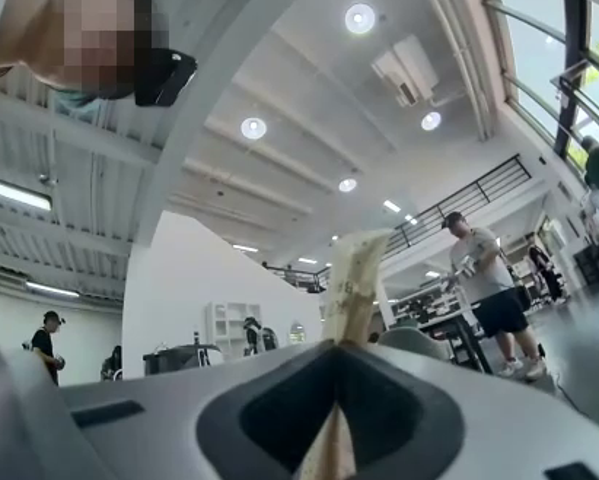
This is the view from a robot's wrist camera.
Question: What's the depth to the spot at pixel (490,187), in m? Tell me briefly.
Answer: The spot at pixel (490,187) sits about 4.27 meters away.

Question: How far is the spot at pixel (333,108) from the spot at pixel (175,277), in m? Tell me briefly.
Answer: Just about 5.27 meters.

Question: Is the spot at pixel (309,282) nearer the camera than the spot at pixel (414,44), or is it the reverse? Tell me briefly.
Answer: Should be the spot at pixel (414,44).

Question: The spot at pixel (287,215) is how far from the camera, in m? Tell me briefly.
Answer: It's about 8.77 meters away.

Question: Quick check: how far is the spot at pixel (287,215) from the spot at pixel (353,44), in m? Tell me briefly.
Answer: ~6.23 meters

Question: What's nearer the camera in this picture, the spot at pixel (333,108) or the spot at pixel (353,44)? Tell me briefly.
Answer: It looks like the spot at pixel (353,44) is nearer.

